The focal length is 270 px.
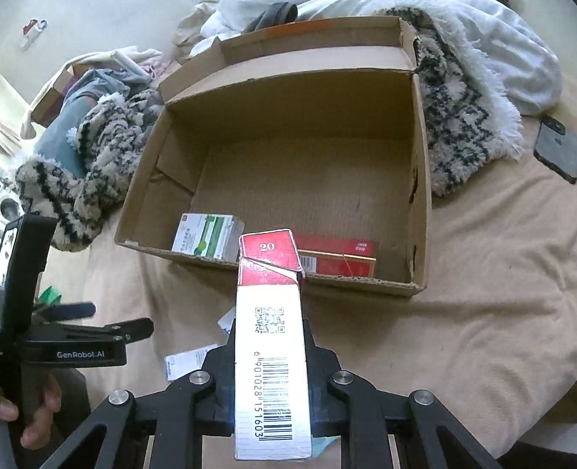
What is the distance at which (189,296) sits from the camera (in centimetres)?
28.1

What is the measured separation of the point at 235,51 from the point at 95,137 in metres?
0.401

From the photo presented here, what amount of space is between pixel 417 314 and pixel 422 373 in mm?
49

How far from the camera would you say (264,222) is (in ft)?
0.899

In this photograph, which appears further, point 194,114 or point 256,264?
point 194,114

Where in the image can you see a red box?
[336, 255]

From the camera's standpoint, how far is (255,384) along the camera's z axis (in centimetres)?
7.1

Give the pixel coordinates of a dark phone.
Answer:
(556,148)

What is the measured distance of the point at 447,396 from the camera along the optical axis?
0.152 meters

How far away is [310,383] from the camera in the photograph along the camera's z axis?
75 mm

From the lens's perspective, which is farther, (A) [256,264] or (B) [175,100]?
(B) [175,100]

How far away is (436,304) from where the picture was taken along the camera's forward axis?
0.192 meters

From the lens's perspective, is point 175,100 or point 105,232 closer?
point 175,100

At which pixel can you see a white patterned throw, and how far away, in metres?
(459, 117), 0.225 metres

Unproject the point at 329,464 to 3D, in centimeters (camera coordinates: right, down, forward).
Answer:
(3.7, 18.0, 15.0)

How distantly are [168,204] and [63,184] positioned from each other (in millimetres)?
358

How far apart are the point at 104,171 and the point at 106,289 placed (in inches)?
8.05

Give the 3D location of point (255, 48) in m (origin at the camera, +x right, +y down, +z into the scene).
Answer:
(-0.044, -0.284, 0.326)

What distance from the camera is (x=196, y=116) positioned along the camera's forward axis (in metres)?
0.286

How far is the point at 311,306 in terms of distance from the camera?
0.759 ft

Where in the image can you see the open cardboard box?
(418, 186)
